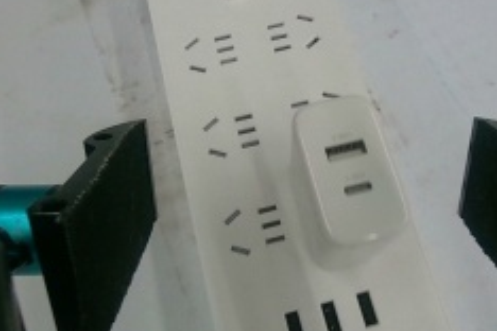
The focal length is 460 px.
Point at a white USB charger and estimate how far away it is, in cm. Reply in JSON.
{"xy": [351, 170], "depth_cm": 13.7}
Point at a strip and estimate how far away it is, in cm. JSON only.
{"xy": [247, 60], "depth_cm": 20.7}
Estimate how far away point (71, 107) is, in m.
0.23
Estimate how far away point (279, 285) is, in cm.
17.3
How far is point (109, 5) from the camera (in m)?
0.26
